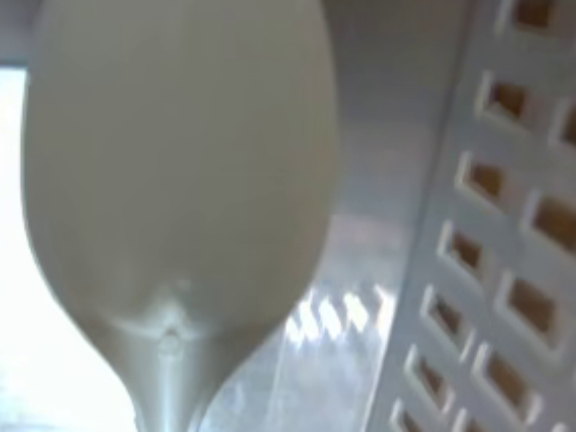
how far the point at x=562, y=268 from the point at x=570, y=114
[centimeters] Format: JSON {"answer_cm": 2.2}
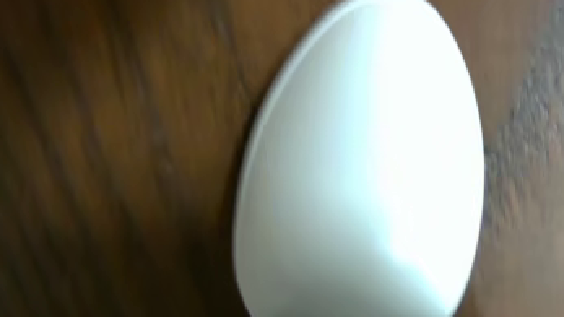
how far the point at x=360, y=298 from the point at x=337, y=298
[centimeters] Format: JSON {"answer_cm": 0.4}
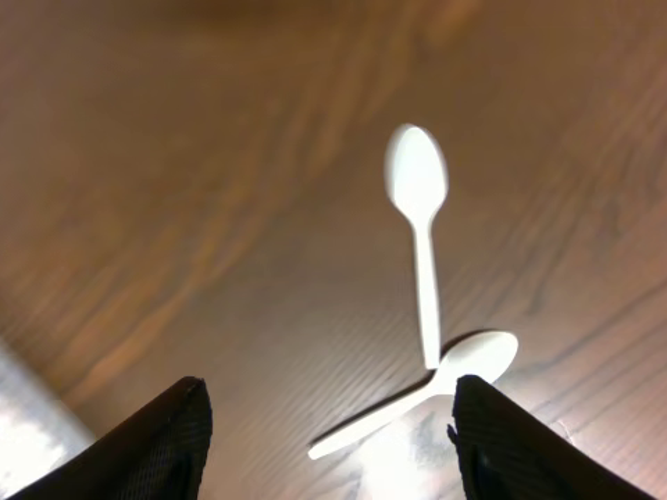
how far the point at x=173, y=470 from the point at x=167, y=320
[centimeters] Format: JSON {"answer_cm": 26.9}
